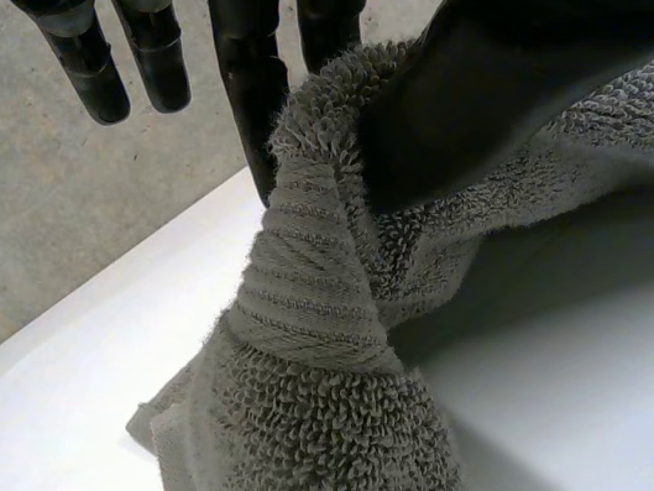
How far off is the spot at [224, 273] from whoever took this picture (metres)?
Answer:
It's about 0.439 m away.
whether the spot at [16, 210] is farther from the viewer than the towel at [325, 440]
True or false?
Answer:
true
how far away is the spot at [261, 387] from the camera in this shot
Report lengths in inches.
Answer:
The camera is 3.6 in from the spot at [261, 387].
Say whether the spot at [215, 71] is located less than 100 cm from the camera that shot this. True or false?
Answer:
true
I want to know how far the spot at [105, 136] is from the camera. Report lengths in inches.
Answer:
I'd say 25.2 in.
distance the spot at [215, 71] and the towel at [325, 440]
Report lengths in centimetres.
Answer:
Straight line: 67.8 cm.
